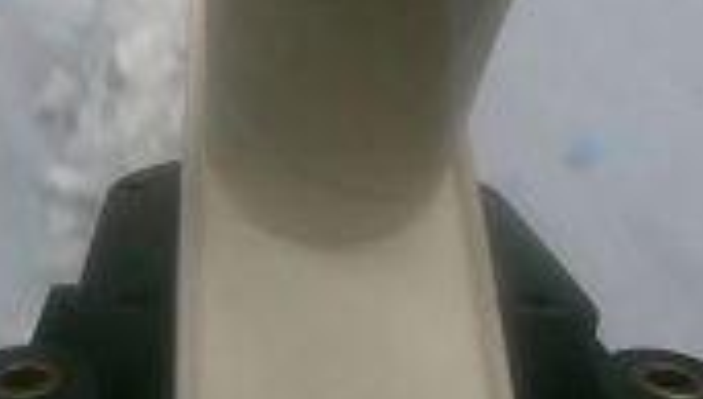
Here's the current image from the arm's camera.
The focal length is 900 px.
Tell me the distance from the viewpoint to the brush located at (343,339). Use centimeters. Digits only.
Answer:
8.0
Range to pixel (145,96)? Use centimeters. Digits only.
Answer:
25.2
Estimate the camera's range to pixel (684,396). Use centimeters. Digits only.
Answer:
7.4
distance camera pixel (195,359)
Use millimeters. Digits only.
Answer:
76
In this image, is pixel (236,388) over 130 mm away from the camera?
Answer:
no
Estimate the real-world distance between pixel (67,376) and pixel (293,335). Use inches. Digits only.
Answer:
0.8
